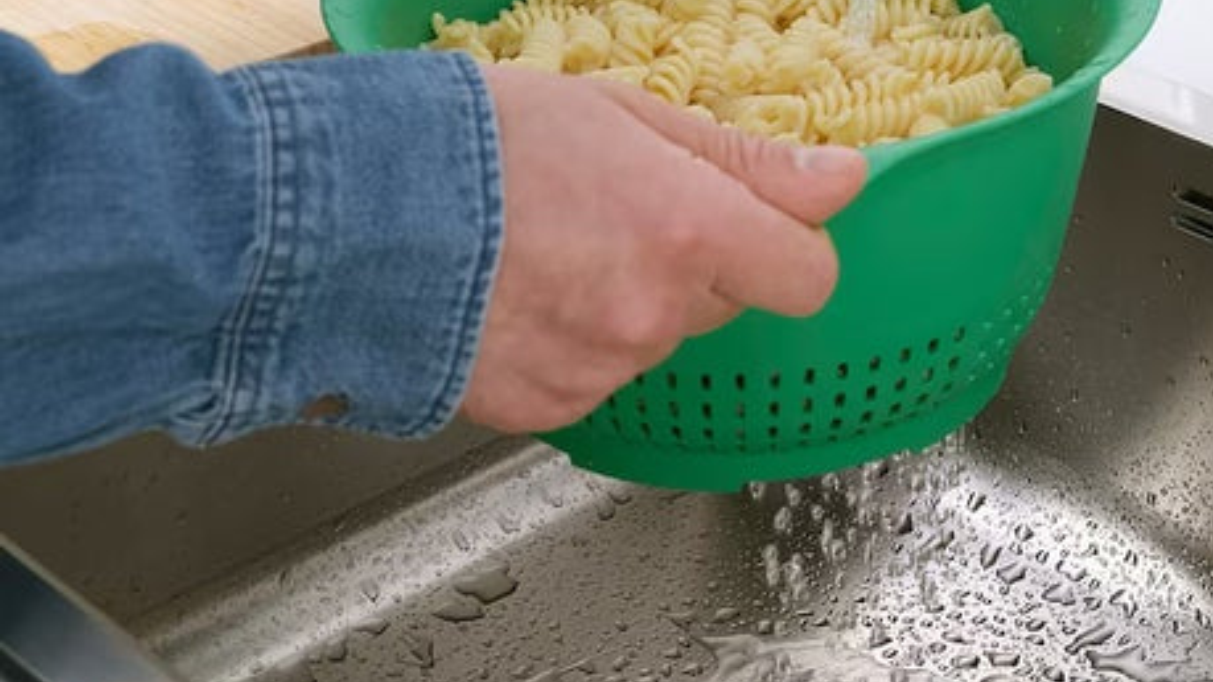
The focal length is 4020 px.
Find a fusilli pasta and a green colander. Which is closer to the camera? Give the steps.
Fusilli pasta: at (765, 46), depth ≈ 141.3 cm
Green colander: at (918, 199), depth ≈ 127.1 cm
Comparison: 127.1 < 141.3
Answer: green colander
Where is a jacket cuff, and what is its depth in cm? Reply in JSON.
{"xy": [363, 244], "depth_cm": 118.1}
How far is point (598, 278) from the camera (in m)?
1.204
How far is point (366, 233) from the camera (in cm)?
118.1
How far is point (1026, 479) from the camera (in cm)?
160.6
